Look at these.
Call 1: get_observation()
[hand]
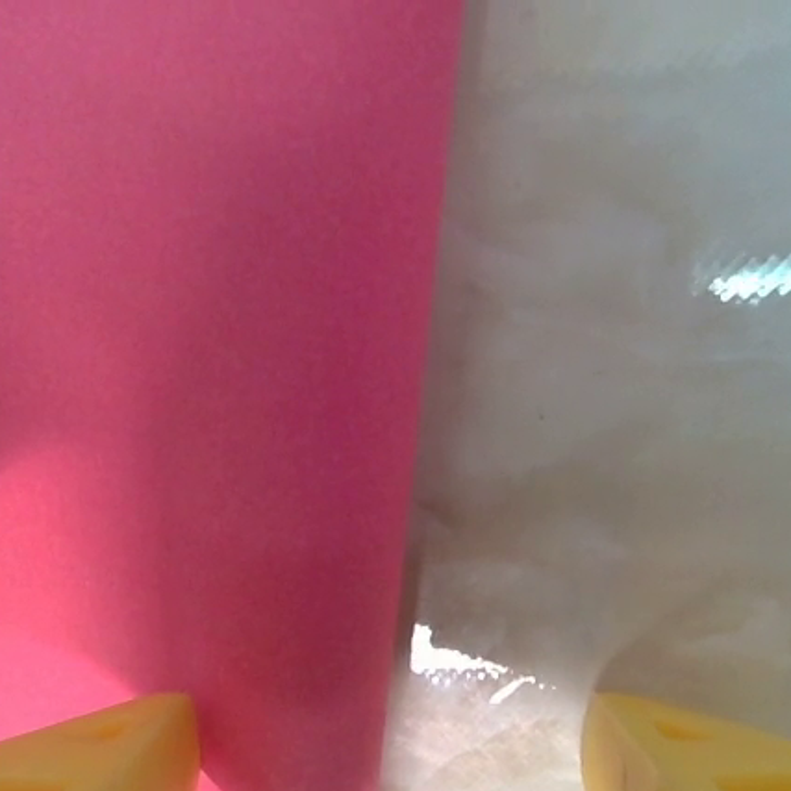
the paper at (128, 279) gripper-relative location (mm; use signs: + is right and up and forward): -30, +54, +14
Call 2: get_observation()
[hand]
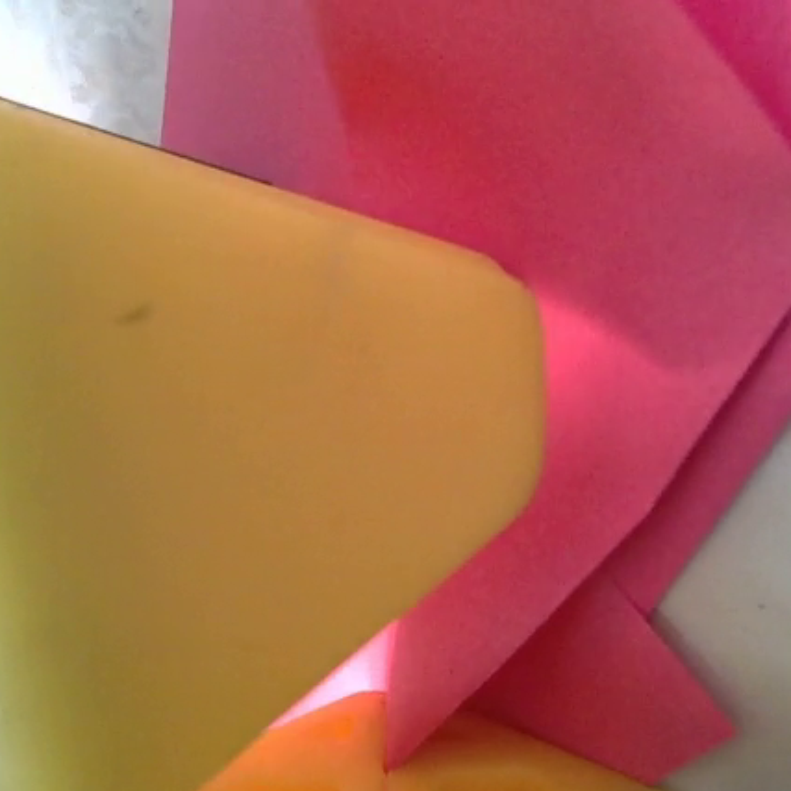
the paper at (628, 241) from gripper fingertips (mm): 67
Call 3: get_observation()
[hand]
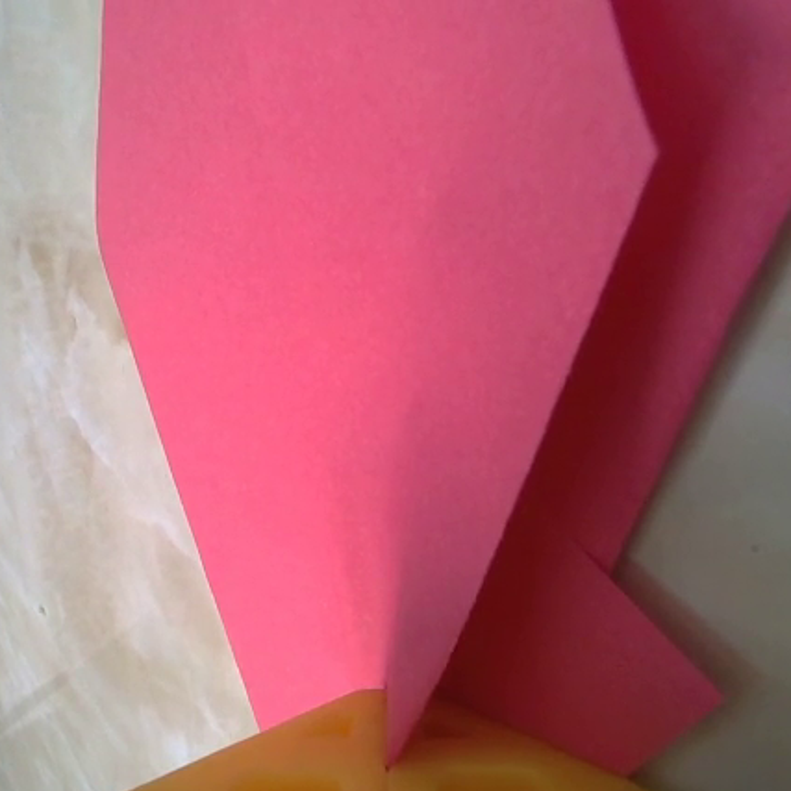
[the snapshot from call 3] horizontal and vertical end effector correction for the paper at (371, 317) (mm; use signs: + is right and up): -2, +52
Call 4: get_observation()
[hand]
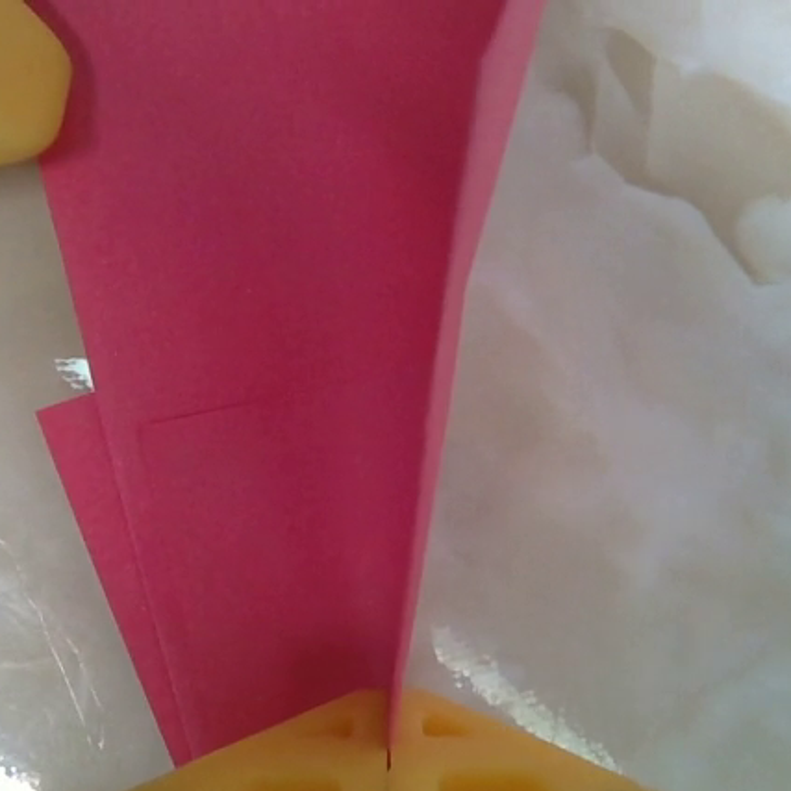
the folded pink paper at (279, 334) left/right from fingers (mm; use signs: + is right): -16
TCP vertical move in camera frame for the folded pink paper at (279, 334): up
